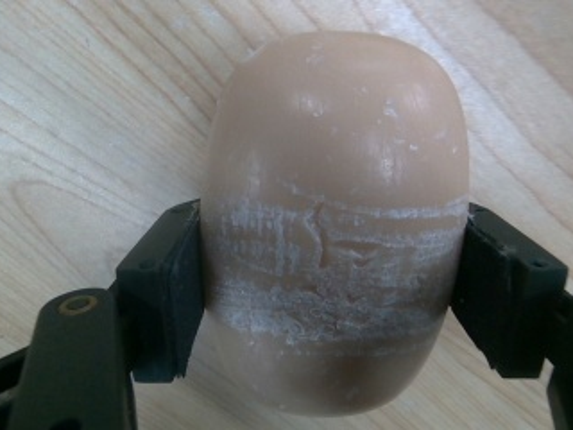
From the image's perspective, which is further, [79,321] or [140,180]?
[140,180]

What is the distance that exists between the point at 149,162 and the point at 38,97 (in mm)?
31

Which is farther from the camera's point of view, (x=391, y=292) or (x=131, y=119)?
(x=131, y=119)

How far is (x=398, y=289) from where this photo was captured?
0.071 metres

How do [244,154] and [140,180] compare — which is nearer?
[244,154]

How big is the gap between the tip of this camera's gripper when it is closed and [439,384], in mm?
63

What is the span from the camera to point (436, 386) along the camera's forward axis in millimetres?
125

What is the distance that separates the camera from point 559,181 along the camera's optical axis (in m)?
0.102

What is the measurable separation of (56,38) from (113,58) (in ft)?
0.046

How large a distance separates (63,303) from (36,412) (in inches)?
0.92

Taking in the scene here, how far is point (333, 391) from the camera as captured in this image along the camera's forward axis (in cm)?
7.9

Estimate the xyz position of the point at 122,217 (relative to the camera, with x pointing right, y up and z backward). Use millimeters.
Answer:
(-45, -1, -110)

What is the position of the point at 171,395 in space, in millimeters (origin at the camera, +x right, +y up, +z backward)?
(-38, -59, -130)

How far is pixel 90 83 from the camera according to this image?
0.323ft

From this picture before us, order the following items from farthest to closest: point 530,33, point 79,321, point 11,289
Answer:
1. point 11,289
2. point 530,33
3. point 79,321

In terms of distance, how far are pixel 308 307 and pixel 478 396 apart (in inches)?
3.63

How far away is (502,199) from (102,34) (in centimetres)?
11.1

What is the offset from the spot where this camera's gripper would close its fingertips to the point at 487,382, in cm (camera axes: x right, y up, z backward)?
(5.3, -4.9, -1.3)

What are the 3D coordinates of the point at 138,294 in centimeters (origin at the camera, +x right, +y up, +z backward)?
(-2.5, -1.3, -6.6)

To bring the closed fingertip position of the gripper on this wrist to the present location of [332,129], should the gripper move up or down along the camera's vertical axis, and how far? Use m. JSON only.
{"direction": "up", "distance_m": 0.020}

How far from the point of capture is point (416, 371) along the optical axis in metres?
0.082

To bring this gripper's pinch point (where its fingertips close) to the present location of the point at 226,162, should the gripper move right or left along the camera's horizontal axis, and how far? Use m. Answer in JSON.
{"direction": "left", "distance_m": 0.024}

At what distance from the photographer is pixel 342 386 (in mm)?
79

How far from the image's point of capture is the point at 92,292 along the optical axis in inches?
2.71

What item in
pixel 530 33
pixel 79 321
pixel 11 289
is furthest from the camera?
pixel 11 289

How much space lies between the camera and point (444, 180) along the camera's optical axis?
2.72 inches

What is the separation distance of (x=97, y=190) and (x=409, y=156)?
8.4cm
